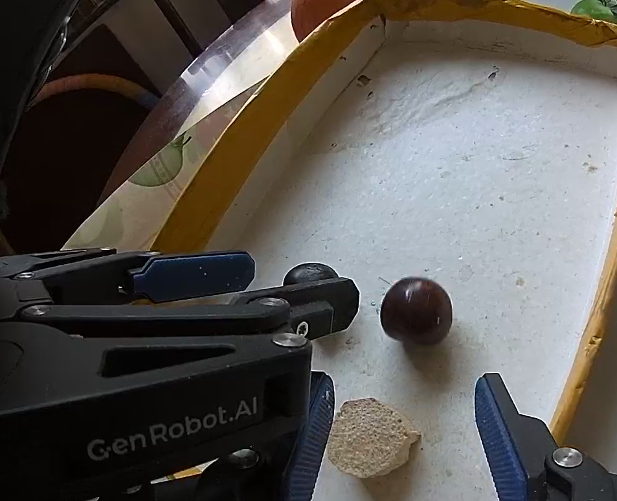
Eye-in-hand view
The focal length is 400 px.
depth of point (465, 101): 20.9 cm.
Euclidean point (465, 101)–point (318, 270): 13.3 cm.
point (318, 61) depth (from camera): 23.2 cm.
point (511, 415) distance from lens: 8.2 cm.
